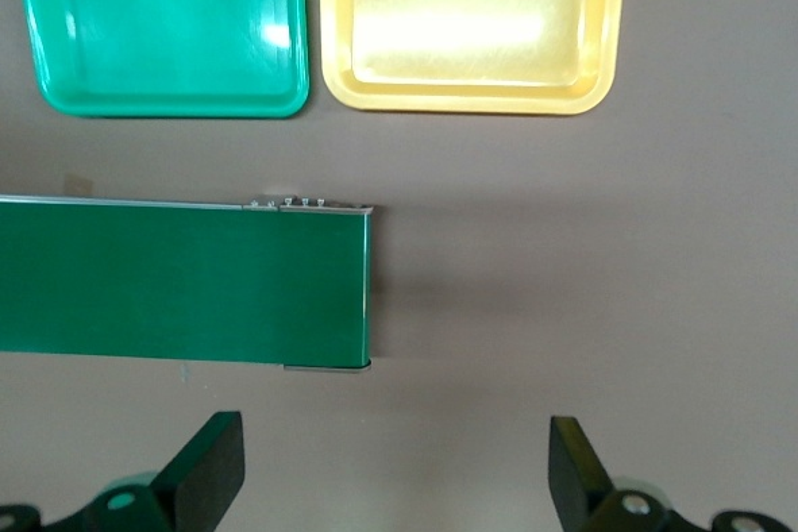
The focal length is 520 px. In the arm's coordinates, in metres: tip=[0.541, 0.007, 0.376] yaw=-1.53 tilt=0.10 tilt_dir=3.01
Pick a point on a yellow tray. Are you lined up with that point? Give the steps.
Yellow tray: at (461, 12)
Where the gripper would land: (427, 219)
Gap right in the picture ~ 0.035 m
Gap up in the picture ~ 0.196 m
Picture right, in the arm's axes = (cos(yaw), sin(yaw)) = (cos(-1.53), sin(-1.53)) = (0.041, -0.999)
Picture up, in the arm's axes = (-sin(yaw), cos(yaw)) = (0.999, 0.041)
Move = gap right * picture right + gap up * picture up = 0.035 * (0.041, -0.999) + 0.196 * (0.999, 0.041) = (0.197, -0.027) m
Target = tip + move = (0.541, 0.007) + (0.197, -0.027) = (0.738, -0.020) m
Length of the move = sqrt(0.197**2 + (-0.027)**2) = 0.199 m
Lined up (within 0.02 m)? 0.199 >= 0.02, so no
